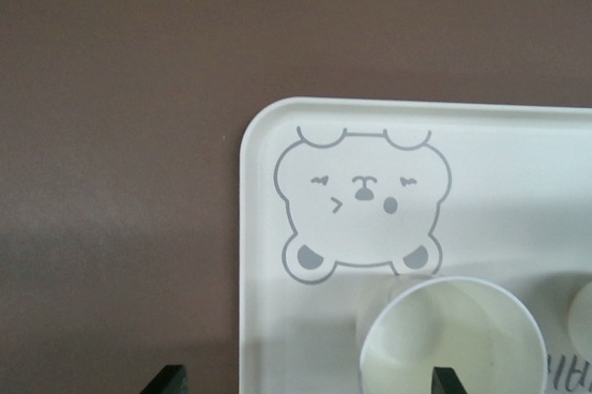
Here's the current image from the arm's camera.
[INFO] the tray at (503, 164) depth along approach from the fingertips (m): 0.092
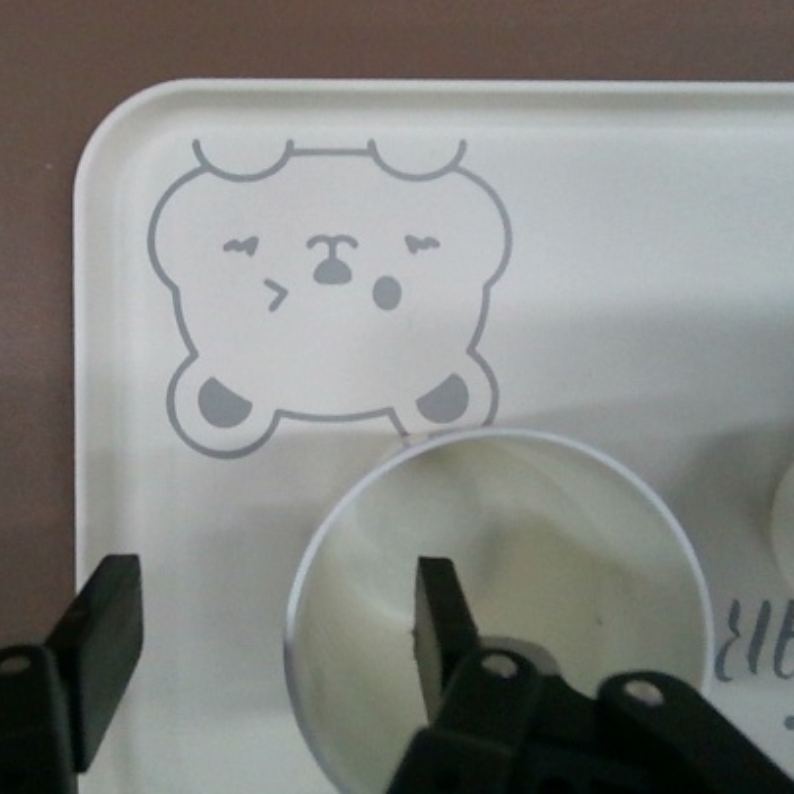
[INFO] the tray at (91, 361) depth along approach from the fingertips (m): 0.049
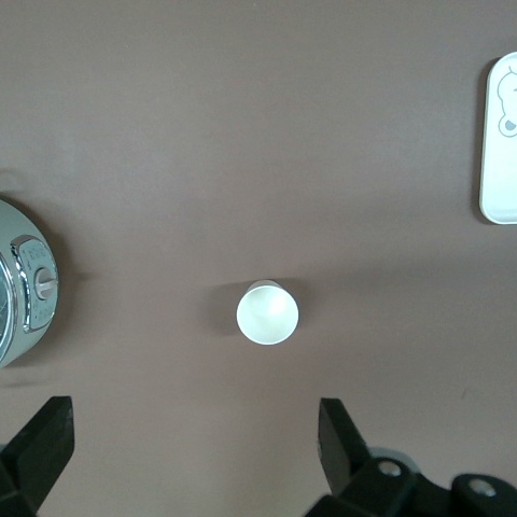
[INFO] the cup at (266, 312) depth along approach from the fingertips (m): 0.351
